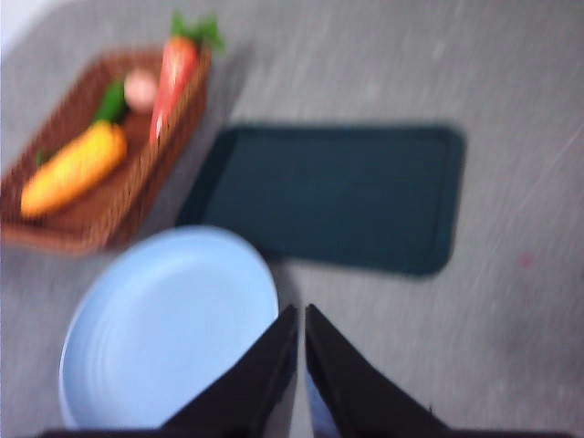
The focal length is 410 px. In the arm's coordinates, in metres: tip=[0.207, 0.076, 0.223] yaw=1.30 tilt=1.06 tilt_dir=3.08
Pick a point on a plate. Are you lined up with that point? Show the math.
Plate: at (164, 328)
Spot straight below the gripper: (402, 436)
Gap right in the picture ≈ -0.196 m
Gap up in the picture ≈ 0.094 m
Picture right, in the arm's axes = (cos(yaw), sin(yaw)) = (cos(1.30), sin(1.30)) = (0.267, 0.964)
Picture up, in the arm's axes = (-sin(yaw), cos(yaw)) = (-0.964, 0.267)
Move = gap right · picture right + gap up · picture up = -0.196 · (0.267, 0.964) + 0.094 · (-0.964, 0.267) = (-0.143, -0.164) m
Goal = tip + move = (0.207, 0.076) + (-0.143, -0.164) = (0.064, -0.088) m
Distance to move = √((-0.143)² + (-0.164)²) = 0.218 m
Lined up (within 0.02 m)? 0.218 ≥ 0.02, so no
